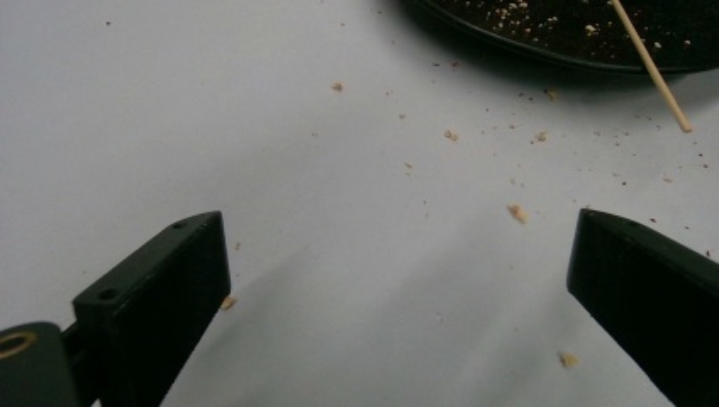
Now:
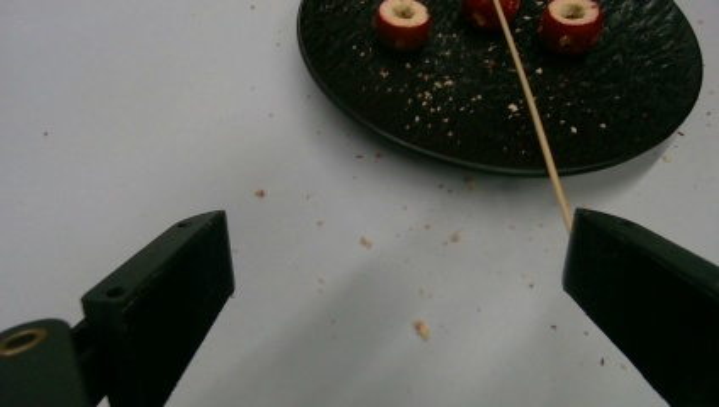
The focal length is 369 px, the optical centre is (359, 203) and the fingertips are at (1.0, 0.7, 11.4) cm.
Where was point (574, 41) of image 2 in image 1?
out of view
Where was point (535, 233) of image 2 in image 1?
[621, 139]
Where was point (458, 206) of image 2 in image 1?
[540, 112]
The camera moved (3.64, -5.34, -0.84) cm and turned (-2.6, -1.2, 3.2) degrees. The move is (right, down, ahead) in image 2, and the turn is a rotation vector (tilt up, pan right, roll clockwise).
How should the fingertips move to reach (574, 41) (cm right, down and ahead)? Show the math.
Same point in image 1: out of view, so can't triangulate
Depth by eye ≈ 19.1 cm
Right of the camera = (x - centre x) · depth / focal length = (574 - 359) · 19.1 / 369 = 11.1 cm
Down from the camera = (y - centre y) · depth / focal length = (41 - 203) · 19.1 / 369 = -8.4 cm
Offset = (right, down, depth) - fingertips = (11.1, -8.4, 19.1) - (1.0, 0.7, 11.4) = (10.1, -9.1, 7.7) cm
Between the fingers? no
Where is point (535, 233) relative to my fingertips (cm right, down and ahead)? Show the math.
Same point in image 1: (621, 139)
Lens distortion: small
Without the rotation = (621, 139) rotated by (2.6, 1.2, -3.2) degrees = (631, 105)
Disparity in y = 105 - 233 = -128 px
Pixels from centre = 105 - 203 = -98 px
Depth = (focal length · move down - pixels from centre · move ahead) / disparity = (369 · (-5.34) - (-98) · (-0.84)) / (-128) = (-1970.46 - 82.32) / (-128) = -2052.78 / (-128) = 16.0 cm
Right of the camera = (x - centre x) · depth / focal length = (535 - 359) · 16.0 / 369 = 7.6 cm
Down from the camera = (y - centre y) · depth / focal length = (233 - 203) · 16.0 / 369 = 1.3 cm
Offset = (right, down, depth) - fingertips = (7.6, 1.3, 16.0) - (1.0, 0.7, 11.4) = (6.6, 0.6, 4.6) cm
Between the fingers? no
